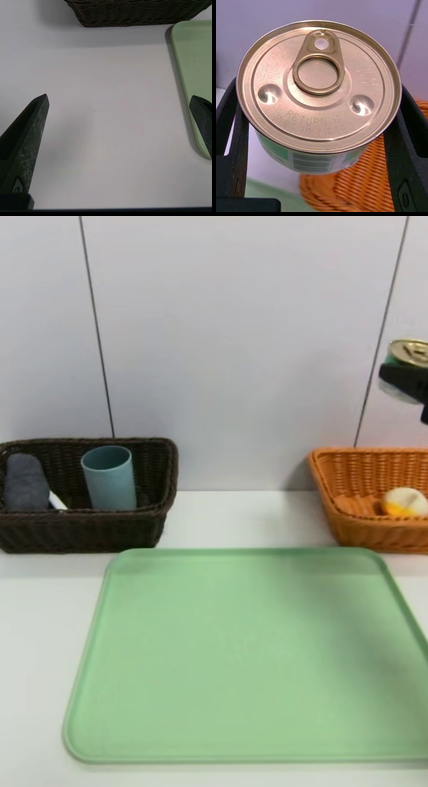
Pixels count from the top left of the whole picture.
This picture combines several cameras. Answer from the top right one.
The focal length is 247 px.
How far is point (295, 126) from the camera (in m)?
0.09
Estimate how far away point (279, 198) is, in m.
0.36
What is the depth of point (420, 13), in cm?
29.0
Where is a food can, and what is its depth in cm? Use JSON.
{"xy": [318, 89], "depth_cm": 9.7}
